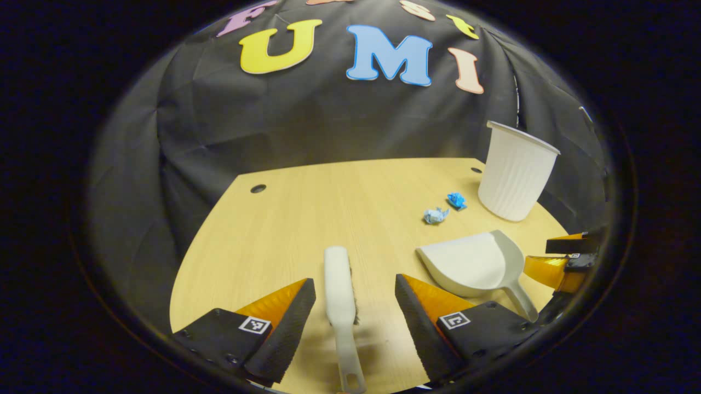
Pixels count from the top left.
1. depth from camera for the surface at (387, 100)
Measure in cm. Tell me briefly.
Its depth is about 52.0 cm.
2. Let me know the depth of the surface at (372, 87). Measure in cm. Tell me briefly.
The camera is 48.0 cm from the surface at (372, 87).
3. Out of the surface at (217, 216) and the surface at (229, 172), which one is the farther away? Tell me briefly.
The surface at (229, 172).
